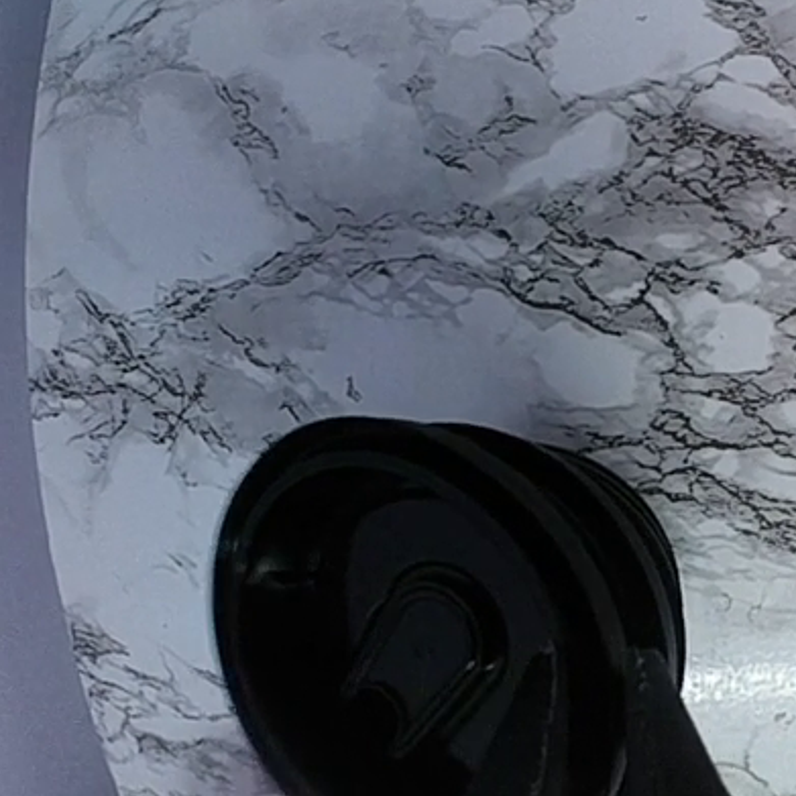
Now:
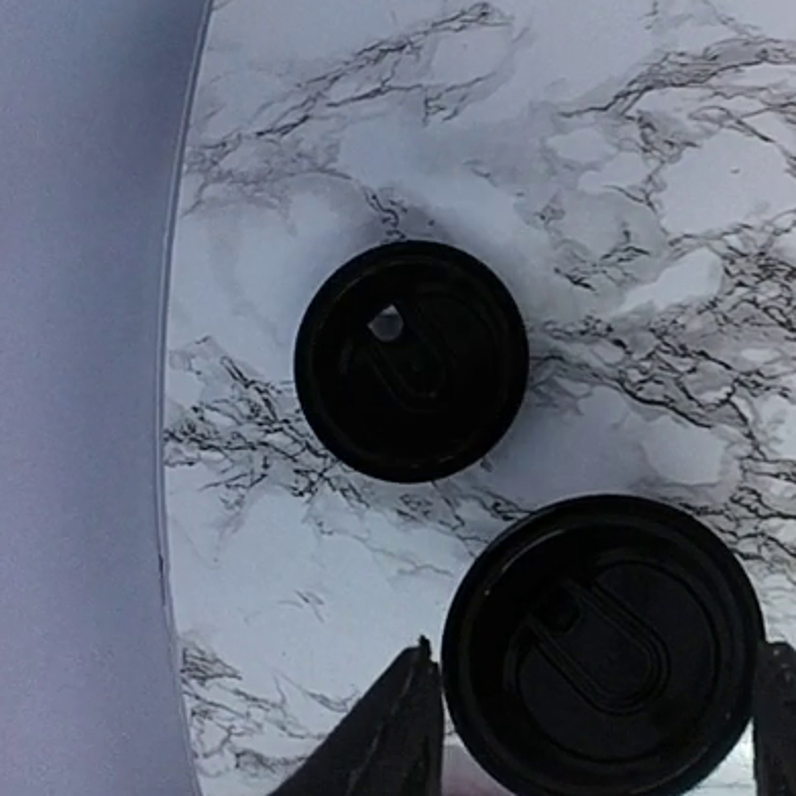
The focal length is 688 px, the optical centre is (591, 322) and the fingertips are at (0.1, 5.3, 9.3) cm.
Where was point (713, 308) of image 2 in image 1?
[618, 184]
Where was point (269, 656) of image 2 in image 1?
[152, 629]
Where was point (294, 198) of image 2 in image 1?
[143, 101]
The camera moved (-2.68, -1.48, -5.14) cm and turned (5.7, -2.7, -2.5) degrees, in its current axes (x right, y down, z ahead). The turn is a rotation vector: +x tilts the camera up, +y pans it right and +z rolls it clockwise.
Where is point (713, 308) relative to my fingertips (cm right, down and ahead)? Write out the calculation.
In image 1: (618, 184)
Lens distortion: small
Without the rotation = (618, 184) rotated by (-5.7, 2.7, 2.5) degrees = (654, 256)
Disparity in x = 654 − 713 = -59 px
Pixels from centre = 654 − 591 = 63 px
Depth = (focal length × move right − pixels from centre × move ahead) ÷ disparity = (688 × (-2.68) − 63 × (-5.14)) ÷ (-59) = (-1843.84 − (-323.82)) ÷ (-59) = -1520.02 ÷ (-59) = 25.8 cm
Right of the camera = (x − centre x) × depth ÷ focal length = (713 − 591) × 25.8 ÷ 688 = 4.6 cm
Down from the camera = (y − centre y) × depth ÷ focal length = (308 − 322) × 25.8 ÷ 688 = -0.5 cm
From the fingertips = (right, down, depth) − fingertips = (4.6, -0.5, 25.8) − (0.1, 5.3, 9.3) = (4.5, -5.8, 16.5) cm
Is that point where the fingertips would close? no
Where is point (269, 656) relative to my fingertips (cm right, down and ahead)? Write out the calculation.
In image 1: (152, 629)
Lens distortion: too large to triangulate
Depth by eye ≈ 27.3 cm
Right of the camera ≈ -15.1 cm
Down from the camera ≈ 15.7 cm
From the fingertips = (right, down, depth) − fingertips = (-15.1, 15.7, 27.3) − (0.1, 5.3, 9.3) = (-15.2, 10.4, 18.0) cm
Is that point where the fingertips would close? no
